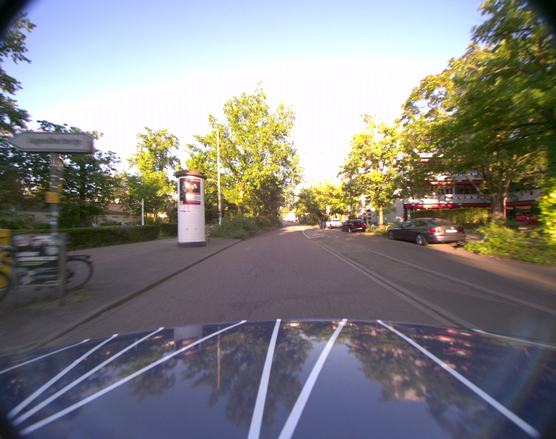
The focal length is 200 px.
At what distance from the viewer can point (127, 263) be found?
7.29 metres

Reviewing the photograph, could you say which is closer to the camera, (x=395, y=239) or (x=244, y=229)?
(x=395, y=239)

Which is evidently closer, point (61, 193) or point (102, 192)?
point (61, 193)

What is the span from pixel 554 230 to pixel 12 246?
13.9 meters

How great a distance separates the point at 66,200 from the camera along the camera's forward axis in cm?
1748

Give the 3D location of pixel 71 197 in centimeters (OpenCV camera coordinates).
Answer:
(-1880, -218, 1772)

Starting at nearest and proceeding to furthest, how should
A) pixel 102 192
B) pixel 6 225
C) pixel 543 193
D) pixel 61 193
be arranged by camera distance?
pixel 543 193
pixel 6 225
pixel 61 193
pixel 102 192

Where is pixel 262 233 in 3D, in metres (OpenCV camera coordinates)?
(-2.06, 1.45, 24.31)

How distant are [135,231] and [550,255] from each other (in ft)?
63.1

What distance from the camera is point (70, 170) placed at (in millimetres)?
17074

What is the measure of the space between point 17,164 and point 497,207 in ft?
124

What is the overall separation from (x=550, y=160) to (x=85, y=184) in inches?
1107

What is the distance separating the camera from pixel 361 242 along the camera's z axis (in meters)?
13.5

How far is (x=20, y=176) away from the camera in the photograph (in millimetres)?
14754

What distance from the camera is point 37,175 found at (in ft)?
51.4

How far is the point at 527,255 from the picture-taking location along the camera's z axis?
6652 mm

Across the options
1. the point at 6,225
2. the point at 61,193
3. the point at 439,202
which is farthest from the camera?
the point at 439,202

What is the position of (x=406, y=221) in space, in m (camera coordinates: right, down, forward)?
(24.23, -0.06, 37.01)

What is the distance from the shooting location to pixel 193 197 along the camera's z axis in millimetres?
10566

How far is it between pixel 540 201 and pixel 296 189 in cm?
2154

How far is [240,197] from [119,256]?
16.1 metres

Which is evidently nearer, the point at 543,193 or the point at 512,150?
the point at 543,193

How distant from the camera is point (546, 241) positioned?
21.8ft
